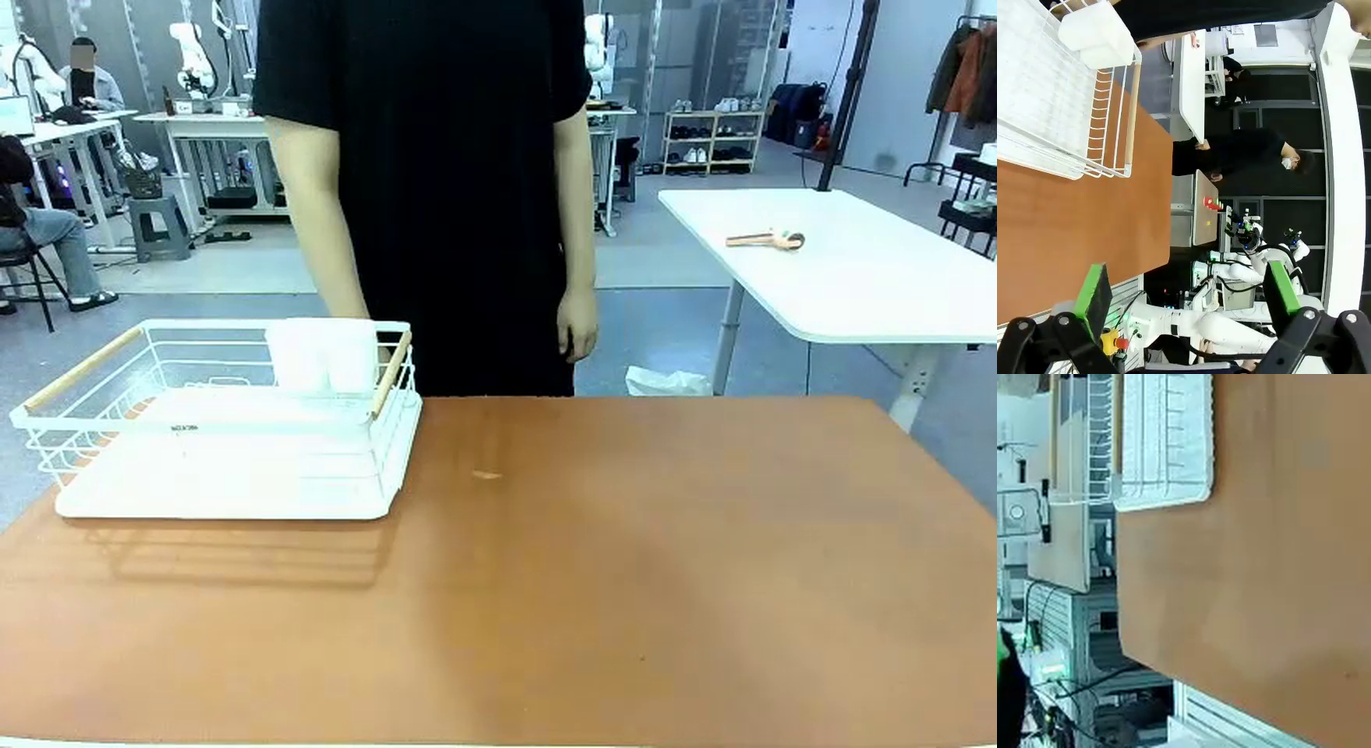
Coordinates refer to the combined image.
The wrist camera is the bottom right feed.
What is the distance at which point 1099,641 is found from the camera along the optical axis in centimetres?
227.2

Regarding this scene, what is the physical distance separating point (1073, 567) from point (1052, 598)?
0.951ft

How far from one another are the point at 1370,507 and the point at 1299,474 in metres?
0.125

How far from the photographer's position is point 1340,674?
627 millimetres

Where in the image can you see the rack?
(1159, 398)

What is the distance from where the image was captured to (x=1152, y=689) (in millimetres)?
2616

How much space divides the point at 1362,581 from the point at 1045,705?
77.66 inches

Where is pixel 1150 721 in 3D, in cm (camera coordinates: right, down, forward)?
(-14.1, 66.7, 267.5)

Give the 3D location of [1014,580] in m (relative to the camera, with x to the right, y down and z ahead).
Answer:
(-1.061, 0.133, 4.036)

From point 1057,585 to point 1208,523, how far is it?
1654 mm

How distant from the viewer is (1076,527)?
2222 mm

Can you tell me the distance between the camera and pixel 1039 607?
2664 millimetres

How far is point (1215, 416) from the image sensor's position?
34.35 inches

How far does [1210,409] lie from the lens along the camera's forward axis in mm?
873

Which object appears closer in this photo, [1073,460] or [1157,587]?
[1157,587]

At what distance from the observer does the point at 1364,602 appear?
59.1cm

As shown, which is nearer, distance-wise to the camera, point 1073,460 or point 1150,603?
point 1150,603
